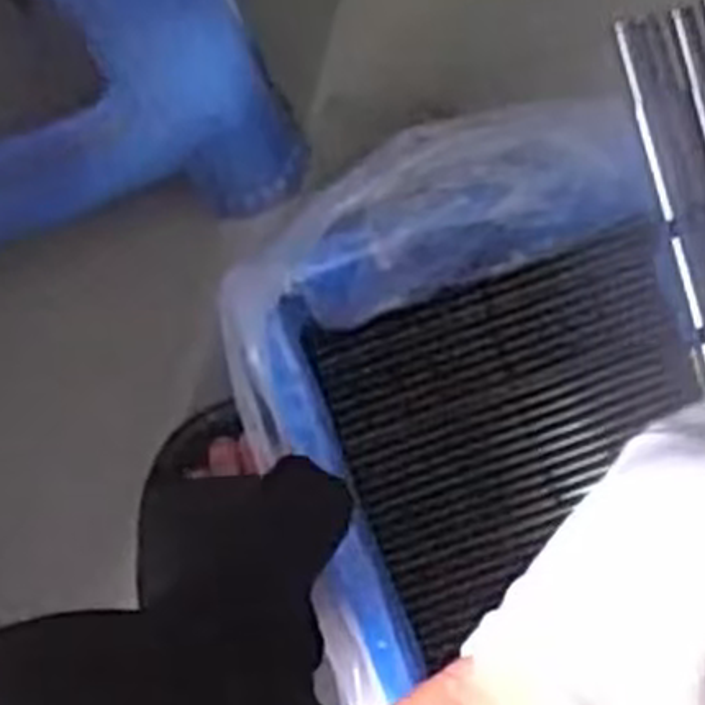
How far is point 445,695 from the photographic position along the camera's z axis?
10.06 inches

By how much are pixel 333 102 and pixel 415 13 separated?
82 mm

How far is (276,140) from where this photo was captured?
81.3 centimetres

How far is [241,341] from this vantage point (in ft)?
2.394

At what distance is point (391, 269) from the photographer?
72.4 centimetres

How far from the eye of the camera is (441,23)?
33.93 inches

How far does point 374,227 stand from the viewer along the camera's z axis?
71.8 cm

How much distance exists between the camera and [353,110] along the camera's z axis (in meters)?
0.843

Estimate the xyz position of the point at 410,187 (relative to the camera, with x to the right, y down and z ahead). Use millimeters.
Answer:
(34, -93, 743)

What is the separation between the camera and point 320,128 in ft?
2.786

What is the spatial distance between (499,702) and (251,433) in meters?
0.489

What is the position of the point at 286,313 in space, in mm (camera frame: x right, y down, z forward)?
(-37, -21, 732)

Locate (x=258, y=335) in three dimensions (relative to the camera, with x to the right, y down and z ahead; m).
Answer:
(-0.051, -0.008, 0.720)

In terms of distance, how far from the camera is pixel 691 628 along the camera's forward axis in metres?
0.243
